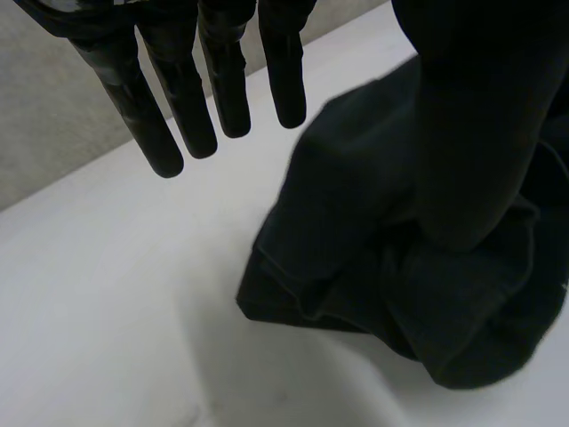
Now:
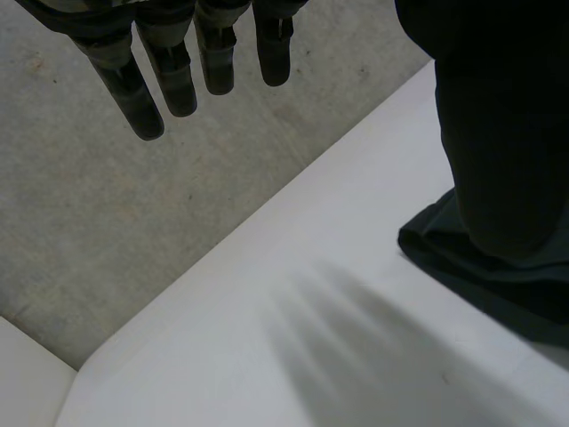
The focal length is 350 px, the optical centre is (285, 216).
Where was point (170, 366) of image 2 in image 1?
[94, 225]
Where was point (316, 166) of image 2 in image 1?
[262, 74]
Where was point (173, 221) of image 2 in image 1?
[104, 95]
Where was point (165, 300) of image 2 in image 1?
[86, 173]
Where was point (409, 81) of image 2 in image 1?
[365, 15]
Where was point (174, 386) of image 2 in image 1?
[100, 240]
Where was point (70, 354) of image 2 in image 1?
out of view
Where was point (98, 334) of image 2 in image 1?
[2, 198]
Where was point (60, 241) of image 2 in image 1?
out of view
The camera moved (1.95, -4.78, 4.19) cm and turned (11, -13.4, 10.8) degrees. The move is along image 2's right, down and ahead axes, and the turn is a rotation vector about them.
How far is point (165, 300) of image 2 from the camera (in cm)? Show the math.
In image 1: (86, 173)
Lens distortion: small
With the camera's turn undone = (86, 173) rotated by (-11, 13.4, -10.8) degrees = (184, 269)
Disparity in y = 269 - 300 = -31 px
Pixels from centre = 269 - 216 = 53 px
Depth = (focal length · move down - pixels from centre · move ahead) / disparity = (350 · (-4.78) - 53 · 4.19) / (-31) = (-1673 - 222.07) / (-31) = -1895.07 / (-31) = 61.1 cm
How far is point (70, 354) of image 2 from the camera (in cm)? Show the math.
In image 1: out of view, so can't triangulate
Depth ≈ 62.3 cm
